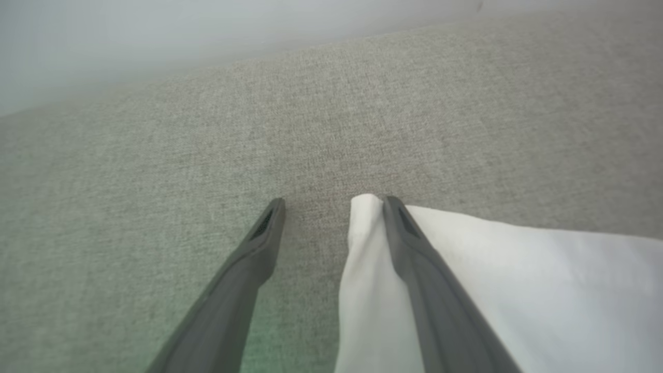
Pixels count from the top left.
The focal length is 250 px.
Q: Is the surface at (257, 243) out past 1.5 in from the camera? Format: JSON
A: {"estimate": true}
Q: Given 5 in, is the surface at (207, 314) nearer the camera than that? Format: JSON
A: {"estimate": true}
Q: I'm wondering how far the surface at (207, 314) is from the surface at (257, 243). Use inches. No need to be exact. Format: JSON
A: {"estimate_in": 1}
